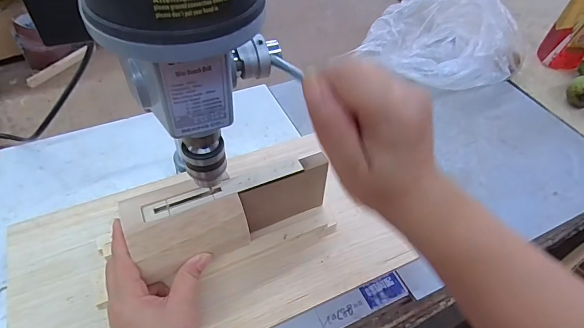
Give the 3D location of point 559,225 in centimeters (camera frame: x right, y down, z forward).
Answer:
(34.6, 8.0, 48.2)

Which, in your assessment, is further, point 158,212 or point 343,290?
point 343,290

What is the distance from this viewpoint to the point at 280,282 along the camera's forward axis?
0.373 m

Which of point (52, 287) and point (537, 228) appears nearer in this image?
point (52, 287)

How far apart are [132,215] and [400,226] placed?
0.716 ft

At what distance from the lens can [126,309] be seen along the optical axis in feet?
0.914

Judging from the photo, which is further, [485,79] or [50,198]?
[485,79]

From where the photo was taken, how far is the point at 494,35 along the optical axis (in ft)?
1.944

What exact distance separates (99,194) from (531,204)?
559mm

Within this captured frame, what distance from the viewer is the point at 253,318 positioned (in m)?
0.353

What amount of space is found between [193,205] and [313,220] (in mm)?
136

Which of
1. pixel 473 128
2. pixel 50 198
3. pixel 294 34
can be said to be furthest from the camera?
pixel 294 34

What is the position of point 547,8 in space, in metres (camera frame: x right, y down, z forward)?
(0.551, -0.336, 0.803)

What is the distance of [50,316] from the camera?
1.115ft

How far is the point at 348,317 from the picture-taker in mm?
386

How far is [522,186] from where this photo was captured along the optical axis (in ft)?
1.664

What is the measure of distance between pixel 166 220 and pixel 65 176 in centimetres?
25.4

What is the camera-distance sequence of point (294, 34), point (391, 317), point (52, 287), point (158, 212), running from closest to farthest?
point (158, 212), point (52, 287), point (391, 317), point (294, 34)

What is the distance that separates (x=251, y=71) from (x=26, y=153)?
0.403m

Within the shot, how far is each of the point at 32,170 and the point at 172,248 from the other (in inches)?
11.70

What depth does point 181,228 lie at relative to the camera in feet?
1.039

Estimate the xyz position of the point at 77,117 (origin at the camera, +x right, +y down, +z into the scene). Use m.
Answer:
(-0.316, -0.069, 0.548)

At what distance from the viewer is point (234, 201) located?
0.335 meters
